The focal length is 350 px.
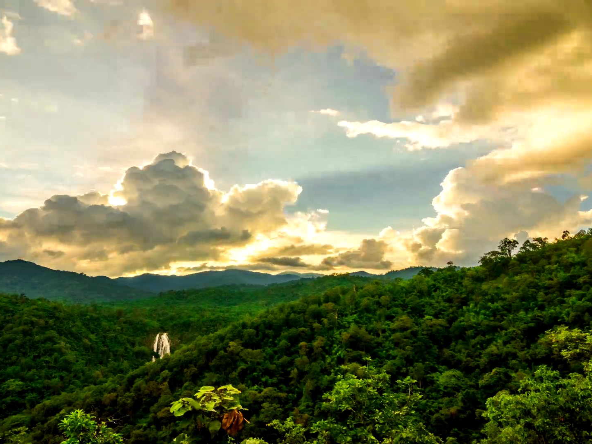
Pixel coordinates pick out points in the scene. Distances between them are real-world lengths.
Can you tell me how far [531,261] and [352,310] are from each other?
1190 inches

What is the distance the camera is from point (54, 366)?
228ft

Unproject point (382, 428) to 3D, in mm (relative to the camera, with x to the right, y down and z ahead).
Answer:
(3604, 8821, 15186)

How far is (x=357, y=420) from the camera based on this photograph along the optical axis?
15.1 metres

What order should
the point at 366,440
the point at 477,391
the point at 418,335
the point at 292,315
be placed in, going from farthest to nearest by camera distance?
the point at 292,315 > the point at 418,335 > the point at 477,391 > the point at 366,440

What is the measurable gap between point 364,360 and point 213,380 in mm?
24052

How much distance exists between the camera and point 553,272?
2111 inches

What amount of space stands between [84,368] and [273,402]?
5317cm

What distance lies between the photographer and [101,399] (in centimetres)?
5501

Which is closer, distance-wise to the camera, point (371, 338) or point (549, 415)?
point (549, 415)

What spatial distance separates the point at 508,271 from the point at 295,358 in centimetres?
3870

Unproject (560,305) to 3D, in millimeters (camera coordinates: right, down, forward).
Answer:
(32877, 10511, 47244)

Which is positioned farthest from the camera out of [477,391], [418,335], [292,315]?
[292,315]

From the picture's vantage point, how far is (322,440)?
1548 centimetres

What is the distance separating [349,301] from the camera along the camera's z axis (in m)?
67.9

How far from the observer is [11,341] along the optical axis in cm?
6863

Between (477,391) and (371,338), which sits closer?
(477,391)

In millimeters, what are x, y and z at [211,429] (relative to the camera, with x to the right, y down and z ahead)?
(-2469, 5947, 9705)

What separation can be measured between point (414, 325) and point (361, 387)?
4467 centimetres

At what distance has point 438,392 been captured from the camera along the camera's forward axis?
4482 cm

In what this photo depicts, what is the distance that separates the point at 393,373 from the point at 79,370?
67.2 metres

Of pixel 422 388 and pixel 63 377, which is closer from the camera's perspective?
pixel 422 388

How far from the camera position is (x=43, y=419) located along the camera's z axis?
174ft
